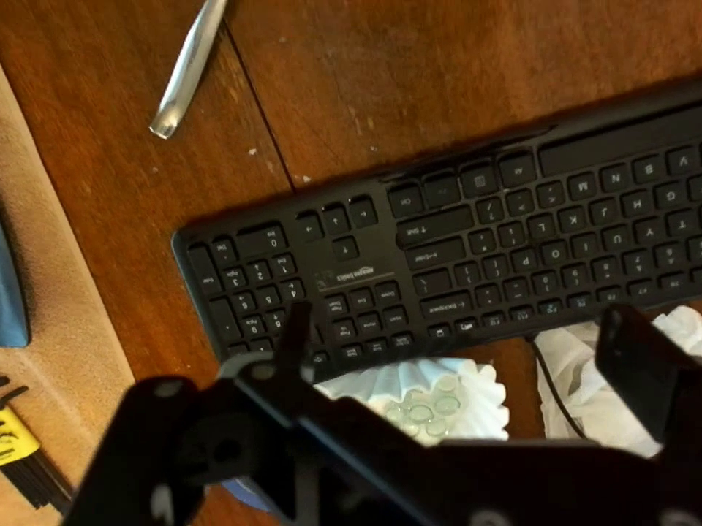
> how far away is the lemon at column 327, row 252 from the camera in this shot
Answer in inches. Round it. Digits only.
not in this picture
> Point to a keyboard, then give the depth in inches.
column 510, row 240, 14 in
